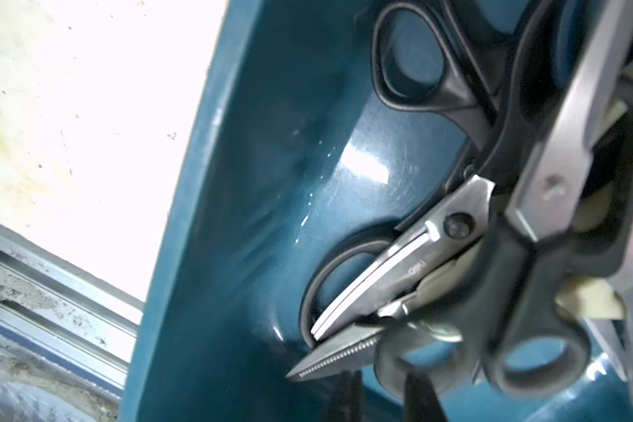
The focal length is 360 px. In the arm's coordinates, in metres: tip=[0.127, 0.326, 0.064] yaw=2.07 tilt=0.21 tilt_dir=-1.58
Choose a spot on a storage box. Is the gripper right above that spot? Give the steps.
Storage box: at (236, 261)
Going straight down, the gripper lands at: (388, 300)
Error right in the picture ~ -0.045 m
Error up in the picture ~ 0.021 m
Picture right, in the arm's axes = (cos(yaw), sin(yaw)) = (cos(2.07), sin(2.07)) = (-0.479, 0.878)
Picture up, in the arm's axes = (-sin(yaw), cos(yaw)) = (-0.878, -0.479)
Move = error right * picture right + error up * picture up = -0.045 * (-0.479, 0.878) + 0.021 * (-0.878, -0.479) = (0.003, -0.050) m
New position = tip + move = (0.127, 0.326) + (0.003, -0.050) = (0.130, 0.276) m
Distance to move = sqrt(0.003**2 + (-0.050)**2) = 0.050 m
Lined up (within 0.02 m)? 0.050 >= 0.02, so no
